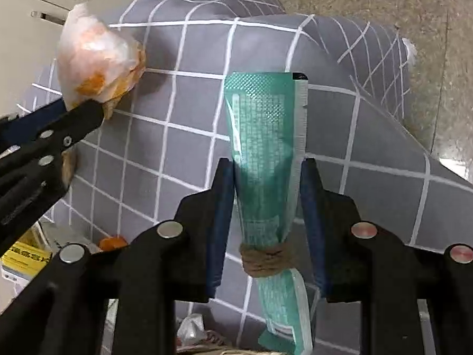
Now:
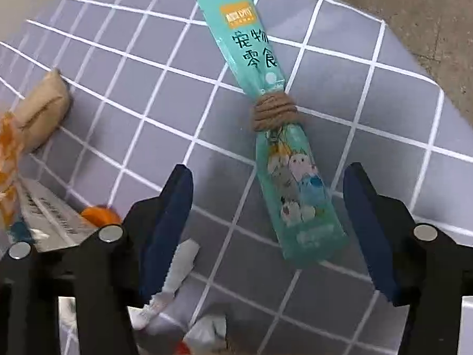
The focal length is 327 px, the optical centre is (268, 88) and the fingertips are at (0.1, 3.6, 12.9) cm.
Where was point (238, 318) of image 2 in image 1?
[219, 319]
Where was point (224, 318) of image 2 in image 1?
[201, 318]
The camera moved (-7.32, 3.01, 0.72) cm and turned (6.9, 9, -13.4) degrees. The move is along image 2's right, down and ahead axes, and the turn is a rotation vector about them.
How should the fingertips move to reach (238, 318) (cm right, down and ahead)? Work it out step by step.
In image 1: (219, 319)
Lens distortion: too large to triangulate
Estimated depth ≈ 13.1 cm
Right of the camera ≈ -1.4 cm
Down from the camera ≈ 11.4 cm
From the fingertips = (right, down, depth) - fingertips = (-1.4, 11.4, 13.1) - (0.1, 3.6, 12.9) = (-1.5, 7.8, 0.2) cm
Would closing now pinch that exact spot? no
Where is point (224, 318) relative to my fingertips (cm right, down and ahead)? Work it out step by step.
In image 1: (201, 318)
Lens distortion: too large to triangulate
Estimated depth ≈ 13.2 cm
Right of the camera ≈ -2.2 cm
Down from the camera ≈ 11.5 cm
From the fingertips = (right, down, depth) - fingertips = (-2.2, 11.5, 13.2) - (0.1, 3.6, 12.9) = (-2.3, 7.9, 0.3) cm
Would closing now pinch that exact spot? no
